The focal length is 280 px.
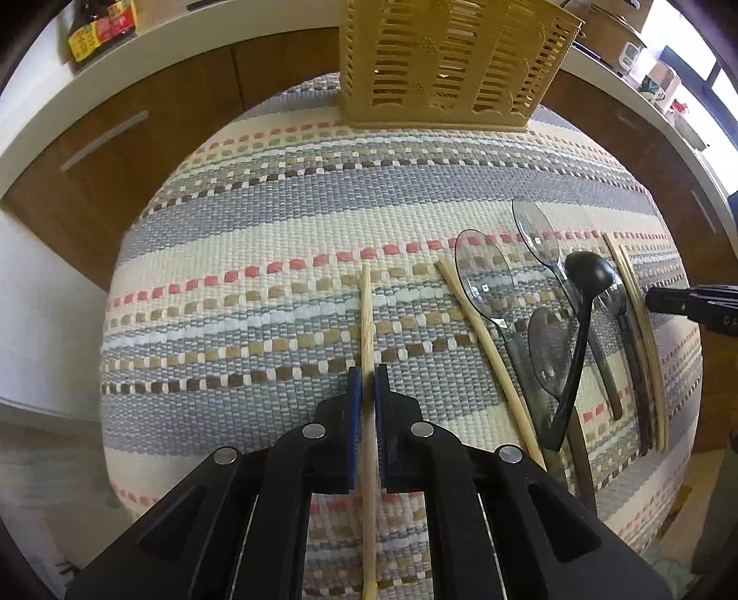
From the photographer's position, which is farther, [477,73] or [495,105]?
[495,105]

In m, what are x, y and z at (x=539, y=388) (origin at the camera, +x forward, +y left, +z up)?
(0.131, -0.094, -0.045)

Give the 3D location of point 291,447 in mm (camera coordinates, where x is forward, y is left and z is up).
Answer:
(70, 22, -40)

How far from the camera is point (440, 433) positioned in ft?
0.249

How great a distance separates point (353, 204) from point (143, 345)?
15.3cm

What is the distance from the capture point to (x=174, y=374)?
0.402ft

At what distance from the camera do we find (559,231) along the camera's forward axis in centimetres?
17.0

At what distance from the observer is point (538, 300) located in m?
0.150

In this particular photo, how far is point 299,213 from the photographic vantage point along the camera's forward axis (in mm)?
158

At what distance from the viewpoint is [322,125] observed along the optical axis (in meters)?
0.188

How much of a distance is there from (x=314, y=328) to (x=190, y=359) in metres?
0.070

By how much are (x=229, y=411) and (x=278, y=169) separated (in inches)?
6.00

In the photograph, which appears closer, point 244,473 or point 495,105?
point 244,473

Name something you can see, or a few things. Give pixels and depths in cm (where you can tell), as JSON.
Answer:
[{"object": "white countertop", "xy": [115, 83]}, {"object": "striped mat", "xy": [276, 221], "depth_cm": 15.5}, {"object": "tan slotted utensil basket", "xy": [452, 60]}, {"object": "bamboo chopstick", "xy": [366, 318], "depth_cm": 13.8}, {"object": "black ladle-like spoon", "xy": [583, 323], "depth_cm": 14.0}]

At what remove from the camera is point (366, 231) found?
0.156 m

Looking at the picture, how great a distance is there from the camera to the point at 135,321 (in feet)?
0.423

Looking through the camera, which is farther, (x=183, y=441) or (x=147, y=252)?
(x=147, y=252)

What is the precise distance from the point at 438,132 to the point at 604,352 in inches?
8.17
